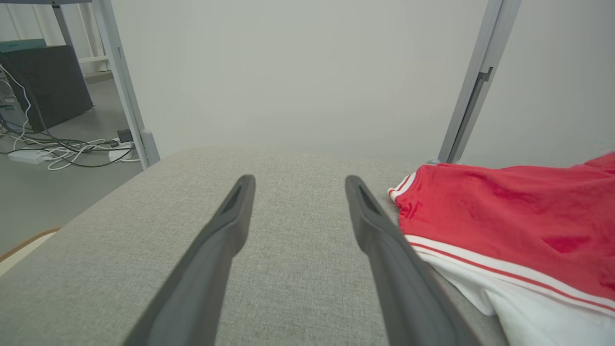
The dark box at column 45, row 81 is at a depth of 130.0cm.
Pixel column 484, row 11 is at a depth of 49.0cm.
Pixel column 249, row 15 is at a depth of 58.1cm.
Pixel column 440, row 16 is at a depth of 50.8cm.
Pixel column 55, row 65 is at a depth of 132.7cm.
